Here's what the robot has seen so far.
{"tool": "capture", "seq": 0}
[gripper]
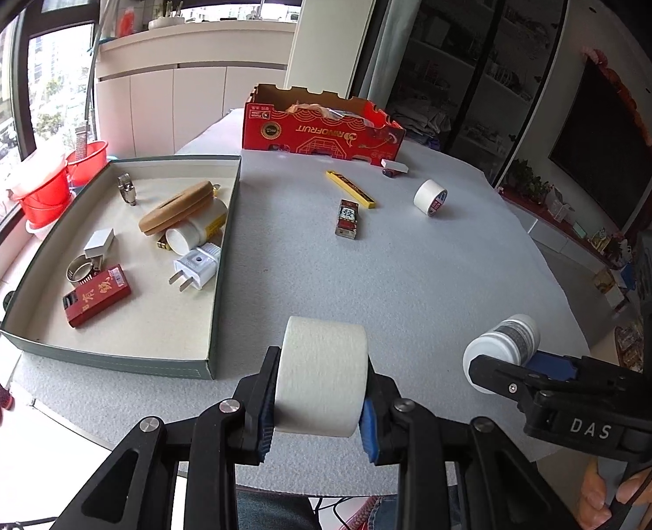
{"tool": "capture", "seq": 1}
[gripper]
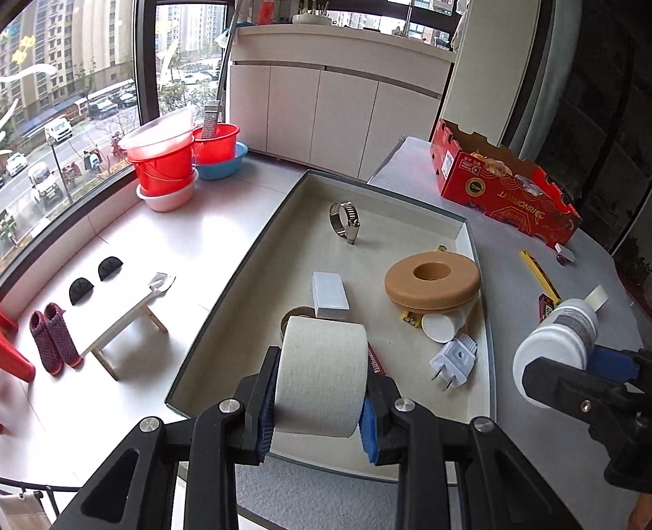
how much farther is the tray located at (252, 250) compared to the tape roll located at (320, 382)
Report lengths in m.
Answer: Approximately 0.126 metres.
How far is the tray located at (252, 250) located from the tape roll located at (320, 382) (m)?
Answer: Approximately 0.147 metres.
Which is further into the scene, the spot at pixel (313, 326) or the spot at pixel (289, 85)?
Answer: The spot at pixel (289, 85).
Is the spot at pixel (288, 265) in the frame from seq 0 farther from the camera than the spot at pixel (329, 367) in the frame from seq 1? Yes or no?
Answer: Yes.
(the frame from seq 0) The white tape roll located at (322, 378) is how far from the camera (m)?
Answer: Approximately 0.083 metres.
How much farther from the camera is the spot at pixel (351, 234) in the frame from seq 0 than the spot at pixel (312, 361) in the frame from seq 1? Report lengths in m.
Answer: 0.227 metres.
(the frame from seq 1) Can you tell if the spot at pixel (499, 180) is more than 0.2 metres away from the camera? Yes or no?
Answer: Yes.
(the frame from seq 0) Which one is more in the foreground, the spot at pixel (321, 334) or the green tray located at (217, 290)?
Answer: The spot at pixel (321, 334).
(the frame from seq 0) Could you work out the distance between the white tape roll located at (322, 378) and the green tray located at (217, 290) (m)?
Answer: Approximately 0.133 metres.
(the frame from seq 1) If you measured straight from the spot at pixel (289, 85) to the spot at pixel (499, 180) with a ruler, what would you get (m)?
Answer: Approximately 1.224 metres.
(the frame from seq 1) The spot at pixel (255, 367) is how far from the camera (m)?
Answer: Approximately 0.173 metres.
